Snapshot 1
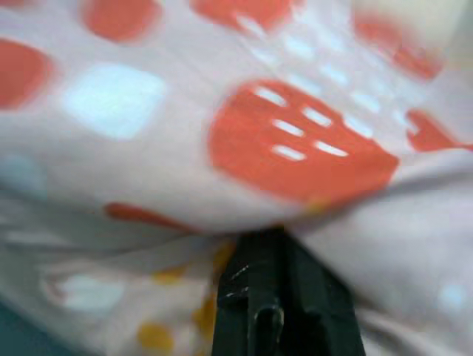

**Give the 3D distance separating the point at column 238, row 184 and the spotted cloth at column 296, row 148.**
Roughly 1.7 cm.

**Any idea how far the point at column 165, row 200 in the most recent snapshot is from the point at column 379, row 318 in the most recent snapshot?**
About 5.7 cm.

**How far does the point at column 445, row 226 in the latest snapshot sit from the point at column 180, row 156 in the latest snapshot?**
About 6.4 cm.

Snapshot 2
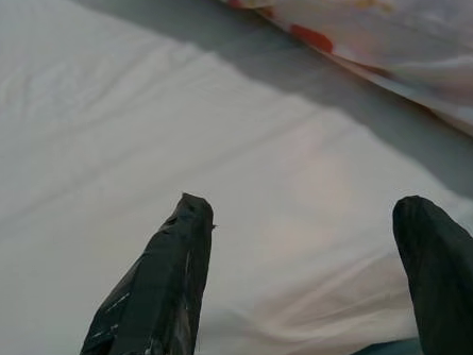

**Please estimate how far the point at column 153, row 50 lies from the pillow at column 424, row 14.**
Best guess: 26.2 cm.

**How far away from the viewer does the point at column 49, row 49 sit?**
Maybe 45.8 cm.

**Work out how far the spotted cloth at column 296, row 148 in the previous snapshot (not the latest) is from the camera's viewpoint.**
It's roughly 7.2 cm from the lens.

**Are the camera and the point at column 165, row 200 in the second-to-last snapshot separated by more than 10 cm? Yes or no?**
No.

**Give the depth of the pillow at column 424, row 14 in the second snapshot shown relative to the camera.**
Around 27.8 cm.

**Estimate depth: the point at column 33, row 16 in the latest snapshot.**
49.8 cm or so.

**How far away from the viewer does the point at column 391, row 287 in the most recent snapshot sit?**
Approximately 31.3 cm.

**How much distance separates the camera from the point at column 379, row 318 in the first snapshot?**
Approximately 7.0 cm.

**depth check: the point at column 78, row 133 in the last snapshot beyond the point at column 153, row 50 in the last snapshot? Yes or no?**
No.

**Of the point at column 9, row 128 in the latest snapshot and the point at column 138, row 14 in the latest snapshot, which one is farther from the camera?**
Farther: the point at column 138, row 14 in the latest snapshot

